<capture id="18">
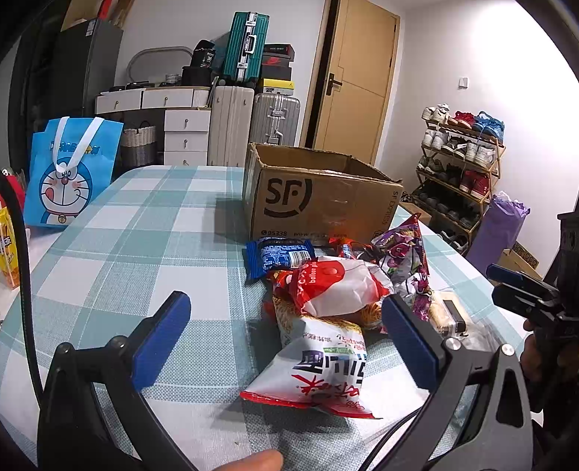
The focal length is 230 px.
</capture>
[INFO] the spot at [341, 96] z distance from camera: 225 centimeters
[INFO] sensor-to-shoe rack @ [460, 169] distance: 157 centimeters
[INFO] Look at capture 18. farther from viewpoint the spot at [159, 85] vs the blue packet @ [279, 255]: the spot at [159, 85]
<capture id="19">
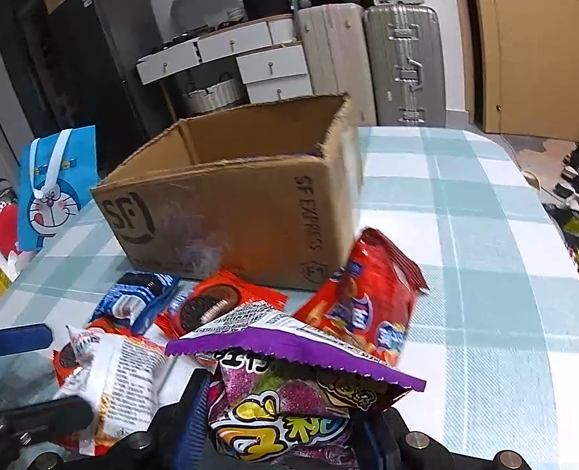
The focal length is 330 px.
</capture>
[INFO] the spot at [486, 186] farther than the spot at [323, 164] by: 16 centimeters
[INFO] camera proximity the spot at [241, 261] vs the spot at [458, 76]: the spot at [241, 261]
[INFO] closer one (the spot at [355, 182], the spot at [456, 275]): the spot at [456, 275]
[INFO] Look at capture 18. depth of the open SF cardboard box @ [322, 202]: 34 centimeters
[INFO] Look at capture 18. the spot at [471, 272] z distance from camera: 38 centimeters
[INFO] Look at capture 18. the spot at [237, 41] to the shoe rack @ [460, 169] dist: 230 centimeters
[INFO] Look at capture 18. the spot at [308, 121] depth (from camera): 242 centimeters
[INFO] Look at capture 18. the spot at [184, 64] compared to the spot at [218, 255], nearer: the spot at [218, 255]
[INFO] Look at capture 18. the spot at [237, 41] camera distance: 145 centimeters
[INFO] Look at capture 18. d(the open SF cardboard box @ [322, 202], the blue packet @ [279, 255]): 10 centimeters
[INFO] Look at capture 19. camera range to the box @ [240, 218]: 22 centimeters
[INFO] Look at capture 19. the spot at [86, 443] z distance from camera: 13 centimeters
